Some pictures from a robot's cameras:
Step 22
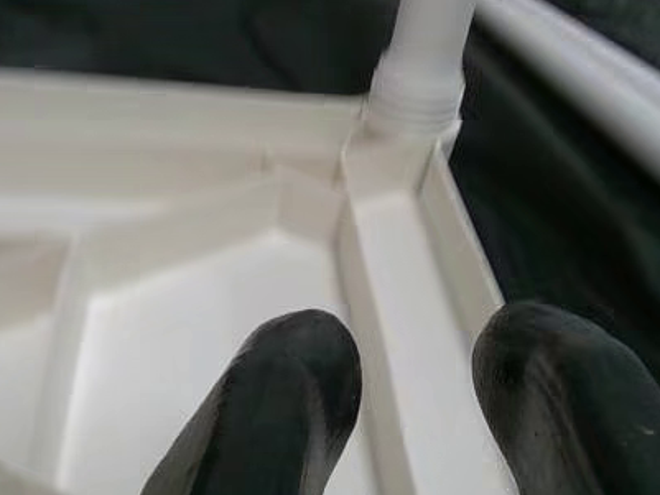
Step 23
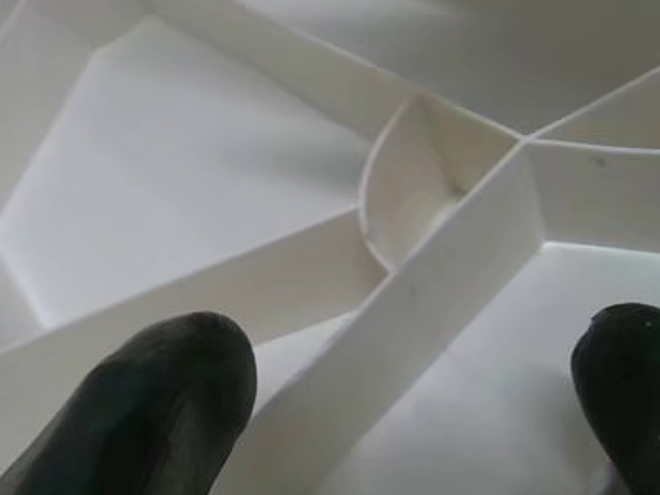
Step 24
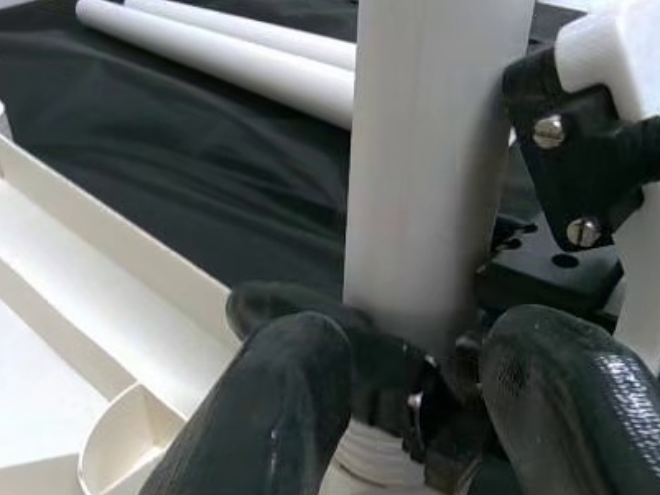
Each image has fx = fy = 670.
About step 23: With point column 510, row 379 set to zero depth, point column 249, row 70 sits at 3.9 inches.
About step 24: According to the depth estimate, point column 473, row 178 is 6.0 inches from the camera.
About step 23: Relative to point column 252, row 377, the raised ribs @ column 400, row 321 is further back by 1.3 inches.
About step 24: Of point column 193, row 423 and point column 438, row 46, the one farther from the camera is point column 438, row 46.
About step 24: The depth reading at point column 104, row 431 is 8.3 inches.
